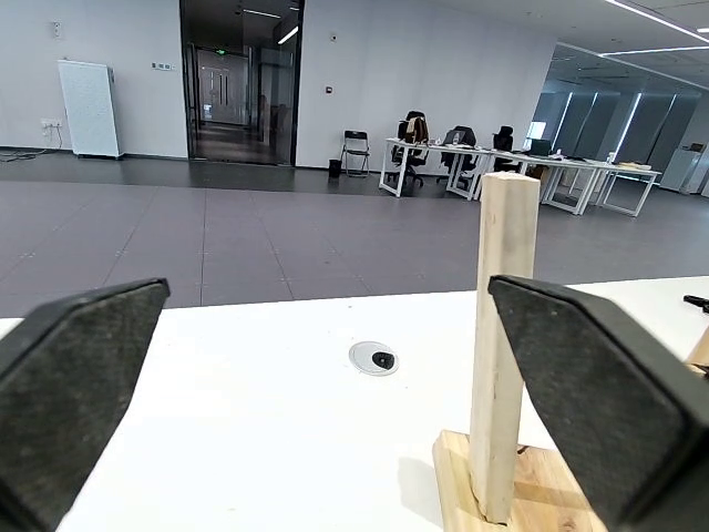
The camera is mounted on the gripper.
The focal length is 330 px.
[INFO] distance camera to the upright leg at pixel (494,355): 19.5 cm.
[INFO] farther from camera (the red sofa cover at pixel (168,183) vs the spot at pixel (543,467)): No red sofa cover in this image.
